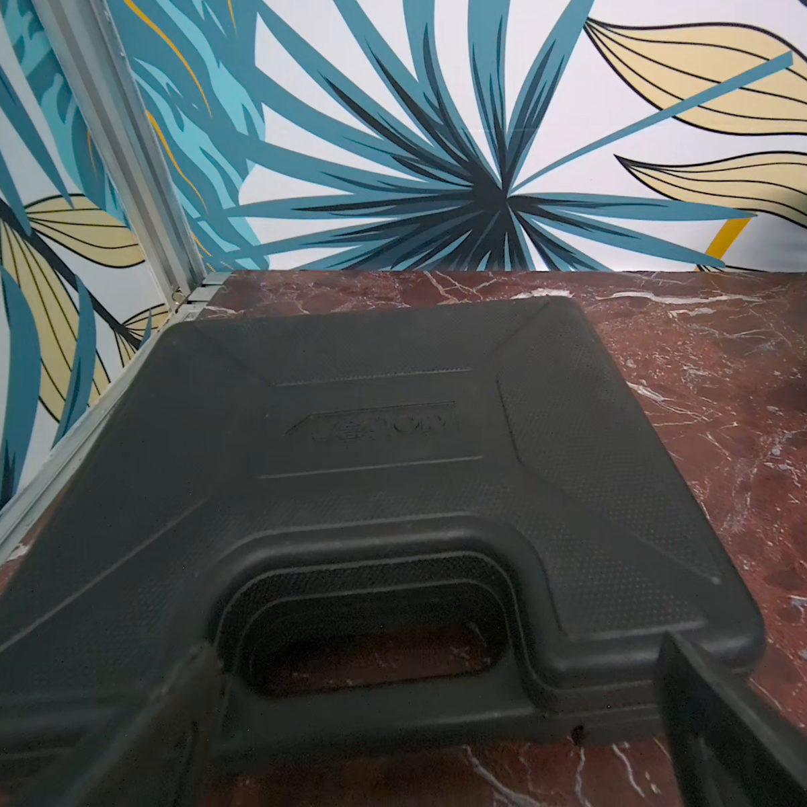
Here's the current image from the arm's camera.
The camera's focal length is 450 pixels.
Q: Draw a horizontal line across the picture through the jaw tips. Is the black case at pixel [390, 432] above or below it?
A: above
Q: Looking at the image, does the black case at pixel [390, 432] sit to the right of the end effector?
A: nope
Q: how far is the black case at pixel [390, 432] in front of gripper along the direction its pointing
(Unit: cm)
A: ~9.3 cm
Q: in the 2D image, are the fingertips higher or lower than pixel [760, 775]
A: higher
